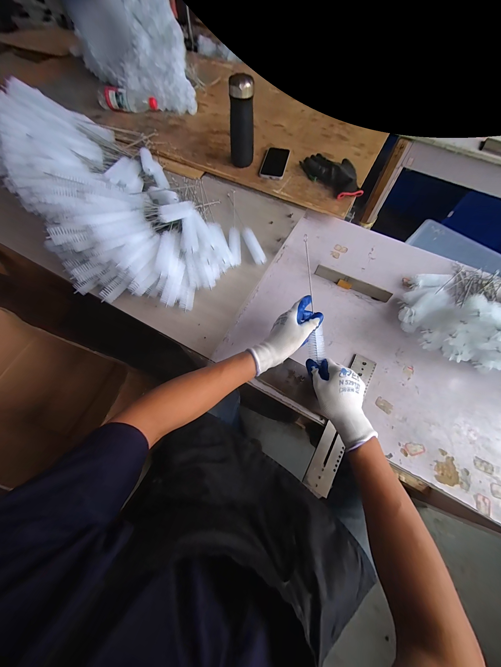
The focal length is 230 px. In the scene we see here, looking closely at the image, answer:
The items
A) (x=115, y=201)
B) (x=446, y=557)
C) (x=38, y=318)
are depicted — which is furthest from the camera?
(x=38, y=318)

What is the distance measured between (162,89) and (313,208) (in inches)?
31.86

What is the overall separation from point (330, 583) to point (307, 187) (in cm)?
98.0

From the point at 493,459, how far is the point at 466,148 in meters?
1.155

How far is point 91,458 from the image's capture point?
0.803ft

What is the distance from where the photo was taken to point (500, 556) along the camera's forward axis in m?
0.893

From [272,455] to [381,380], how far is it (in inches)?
28.53

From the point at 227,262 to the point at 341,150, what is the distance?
0.659 m

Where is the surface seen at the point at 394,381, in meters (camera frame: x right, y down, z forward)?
(0.328, 0.110, 0.514)

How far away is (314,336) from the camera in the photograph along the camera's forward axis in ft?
1.522

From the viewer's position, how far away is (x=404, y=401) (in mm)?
497

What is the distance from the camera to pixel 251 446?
1.918ft

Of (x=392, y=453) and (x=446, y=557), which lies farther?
(x=446, y=557)

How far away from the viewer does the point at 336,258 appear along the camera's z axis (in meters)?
0.663

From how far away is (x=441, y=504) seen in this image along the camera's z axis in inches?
34.44

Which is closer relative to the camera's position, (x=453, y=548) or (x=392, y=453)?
(x=392, y=453)

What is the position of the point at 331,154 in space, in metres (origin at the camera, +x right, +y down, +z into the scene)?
(0.289, -0.638, 0.803)

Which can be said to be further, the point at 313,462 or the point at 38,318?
the point at 38,318

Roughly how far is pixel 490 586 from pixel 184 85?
2269 mm

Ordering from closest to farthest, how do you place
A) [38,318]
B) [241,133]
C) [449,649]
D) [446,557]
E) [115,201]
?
[449,649], [115,201], [241,133], [446,557], [38,318]

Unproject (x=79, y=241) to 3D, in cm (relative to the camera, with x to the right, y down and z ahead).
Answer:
(-36.7, -19.8, 48.5)

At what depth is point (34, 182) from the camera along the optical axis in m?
0.505

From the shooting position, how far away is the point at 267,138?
0.860m
